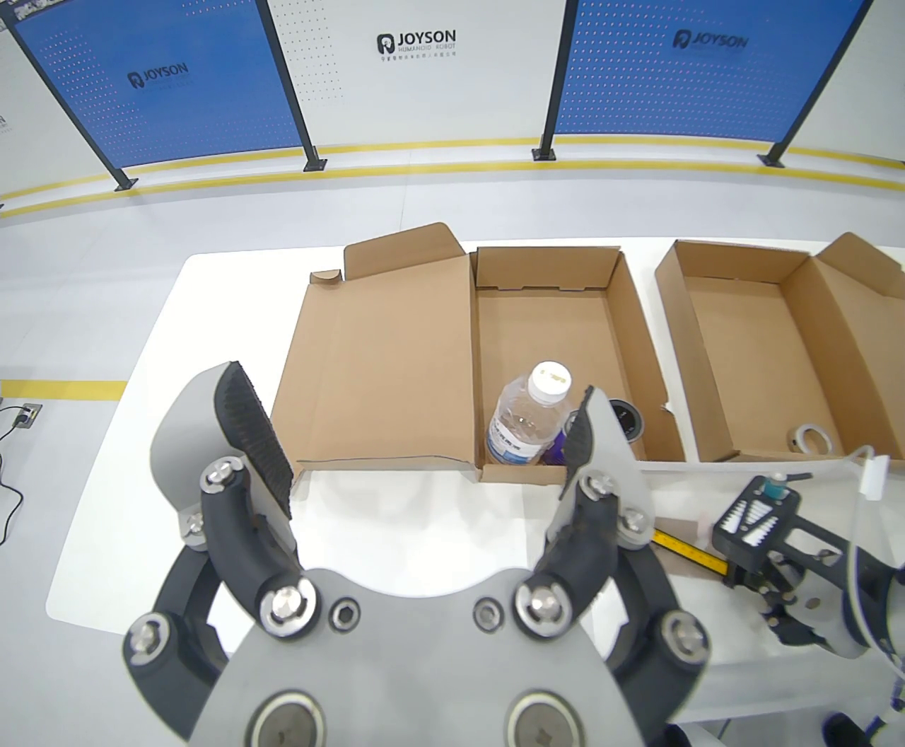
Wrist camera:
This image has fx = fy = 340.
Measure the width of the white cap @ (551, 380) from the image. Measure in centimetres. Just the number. 3.0
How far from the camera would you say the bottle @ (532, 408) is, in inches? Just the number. 11.2
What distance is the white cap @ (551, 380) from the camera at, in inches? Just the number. 10.3
